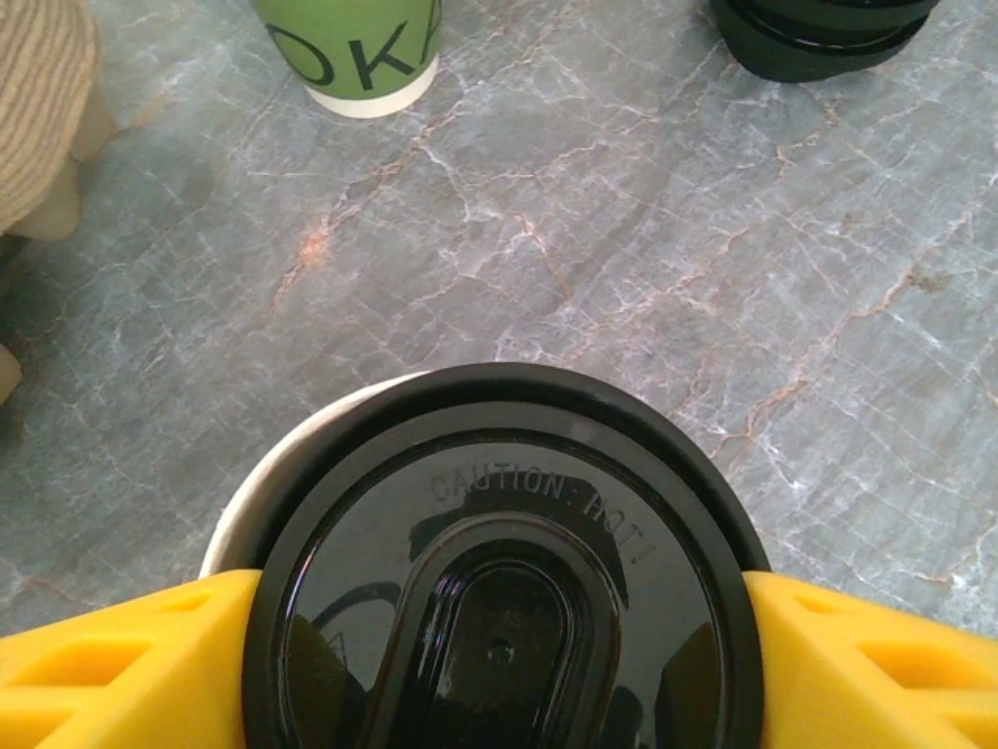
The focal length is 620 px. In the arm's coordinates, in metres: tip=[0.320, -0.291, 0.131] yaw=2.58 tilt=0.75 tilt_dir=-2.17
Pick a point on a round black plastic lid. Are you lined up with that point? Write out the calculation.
Round black plastic lid: at (502, 546)
Where the gripper would land if it went straight down: (499, 603)
Error right in the picture ≈ 0.000 m
Error up in the picture ≈ 0.007 m
Picture right, in the arm's axes = (cos(yaw), sin(yaw)) = (cos(2.58), sin(2.58)) = (-0.846, 0.533)
Picture up, in the arm's axes = (-sin(yaw), cos(yaw)) = (-0.533, -0.846)
Move = error right × picture right + error up × picture up = 0.000 × (-0.846, 0.533) + 0.007 × (-0.533, -0.846) = (-0.004, -0.006) m
Goal = tip + move = (0.320, -0.291) + (-0.004, -0.006) = (0.316, -0.297) m
Distance to move = √((-0.004)² + (-0.006)²) = 0.007 m
Lined up (within 0.02 m)? 0.007 < 0.02, so yes
